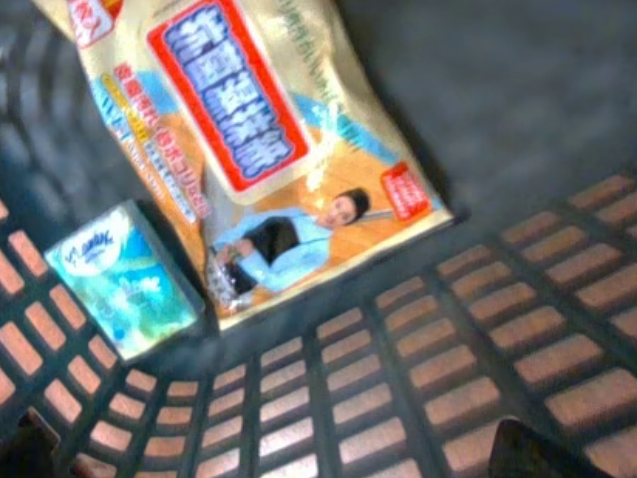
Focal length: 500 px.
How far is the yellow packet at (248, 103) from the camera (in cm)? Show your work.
Physical size ≈ 11.8 cm
Endpoints: (134, 167), (350, 47)
Size in the image = sqrt((350 - 134)^2 + (167 - 47)^2) = 247 px
Distance = focal length * physical size / size in the image = 500 * 11.8 / 247 = 23.9 cm
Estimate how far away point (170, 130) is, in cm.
23.9
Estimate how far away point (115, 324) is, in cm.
27.3
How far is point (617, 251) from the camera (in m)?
0.204
